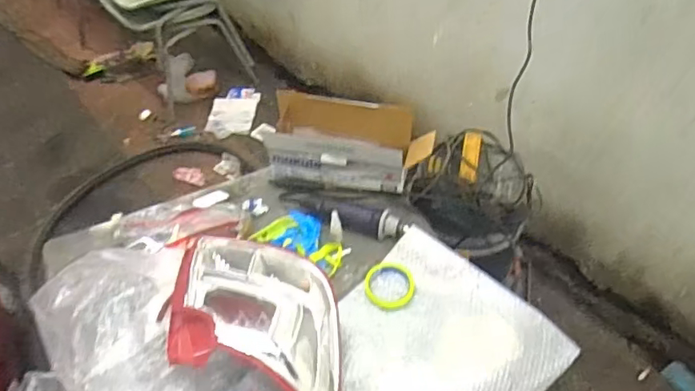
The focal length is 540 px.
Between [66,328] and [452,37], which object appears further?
[452,37]

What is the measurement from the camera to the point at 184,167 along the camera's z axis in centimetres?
226.5

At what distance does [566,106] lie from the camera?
161.9 cm

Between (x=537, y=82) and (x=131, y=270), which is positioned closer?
(x=131, y=270)

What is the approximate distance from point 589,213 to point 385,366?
1.10 meters

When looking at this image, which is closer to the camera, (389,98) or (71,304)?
(71,304)

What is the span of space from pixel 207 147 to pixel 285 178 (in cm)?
117.1

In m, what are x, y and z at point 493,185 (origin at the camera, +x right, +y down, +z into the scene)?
(0.359, -0.025, 1.324)

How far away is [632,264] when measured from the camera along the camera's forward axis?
1720mm

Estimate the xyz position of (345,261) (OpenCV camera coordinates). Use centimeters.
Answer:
(-0.4, 13.7, 111.7)

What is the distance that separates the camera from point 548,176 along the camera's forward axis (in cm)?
181.4

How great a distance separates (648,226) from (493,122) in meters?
0.60

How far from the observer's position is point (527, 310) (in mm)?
1026

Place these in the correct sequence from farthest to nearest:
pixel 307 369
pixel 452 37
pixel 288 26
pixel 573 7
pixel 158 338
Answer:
1. pixel 288 26
2. pixel 452 37
3. pixel 573 7
4. pixel 158 338
5. pixel 307 369

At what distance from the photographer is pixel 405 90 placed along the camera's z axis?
7.409 ft

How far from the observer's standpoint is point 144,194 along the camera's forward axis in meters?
2.20

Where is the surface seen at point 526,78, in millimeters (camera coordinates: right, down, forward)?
(551, -361, 1659)

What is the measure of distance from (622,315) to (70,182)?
223.0cm

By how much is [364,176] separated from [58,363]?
71.3cm

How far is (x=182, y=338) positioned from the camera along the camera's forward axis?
2.935ft

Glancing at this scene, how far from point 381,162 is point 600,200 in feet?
2.87

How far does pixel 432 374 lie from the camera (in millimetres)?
964

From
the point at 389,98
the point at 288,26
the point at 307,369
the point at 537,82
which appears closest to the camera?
the point at 307,369
